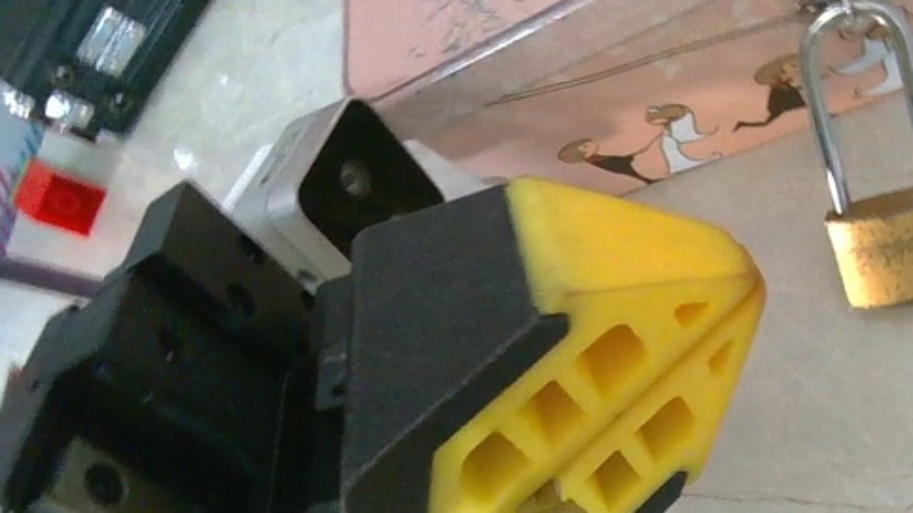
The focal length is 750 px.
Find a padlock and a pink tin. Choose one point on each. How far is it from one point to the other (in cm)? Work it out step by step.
Padlock: pixel (902, 245), depth ~ 17.5 cm
Pink tin: pixel (590, 33), depth ~ 16.7 cm
Offset across the image ~ 8.8 cm
Depth offset = 17.5 - 16.7 = 0.8 cm
Distance = sqrt(offset across the image**2 + depth offset**2) = sqrt(8.8**2 + 0.8**2) = 8.8 cm
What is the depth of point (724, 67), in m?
0.183
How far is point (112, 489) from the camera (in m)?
0.099
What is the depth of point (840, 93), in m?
0.202
